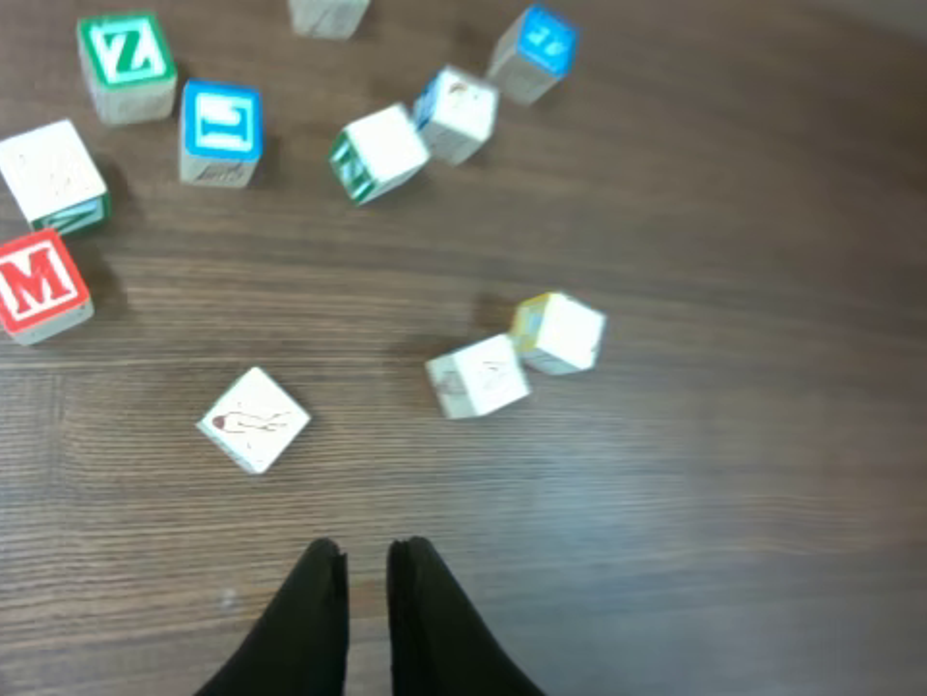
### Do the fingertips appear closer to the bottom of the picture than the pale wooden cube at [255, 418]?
Yes.

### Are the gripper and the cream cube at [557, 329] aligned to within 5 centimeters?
no

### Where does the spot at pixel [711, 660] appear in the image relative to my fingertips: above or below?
The spot at pixel [711, 660] appears below the fingertips in the image.

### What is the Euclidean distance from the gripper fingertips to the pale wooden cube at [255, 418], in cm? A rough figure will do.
It measures 15 centimeters.

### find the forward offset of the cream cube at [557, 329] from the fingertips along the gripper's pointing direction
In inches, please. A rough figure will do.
8 inches along the approach axis.

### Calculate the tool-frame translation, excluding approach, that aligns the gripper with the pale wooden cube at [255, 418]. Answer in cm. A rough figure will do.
Move the gripper 5 centimeters to the left and 6 centimeters down.

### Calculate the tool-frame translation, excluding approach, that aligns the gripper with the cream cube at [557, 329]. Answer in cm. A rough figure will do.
To line the gripper up with the cream cube at [557, 329] in its own frame, it should move 9 centimeters to the right and 5 centimeters down.

